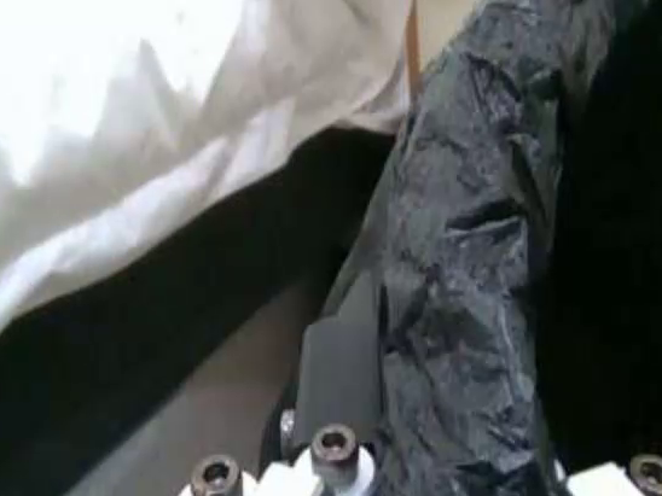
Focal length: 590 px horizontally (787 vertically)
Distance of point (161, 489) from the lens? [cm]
47.8 cm

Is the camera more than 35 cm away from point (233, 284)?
yes

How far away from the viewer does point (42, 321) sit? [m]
0.359 m

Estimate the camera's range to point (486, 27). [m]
0.124 m

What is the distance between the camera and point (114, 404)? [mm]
424 mm

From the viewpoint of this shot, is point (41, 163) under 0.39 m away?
yes

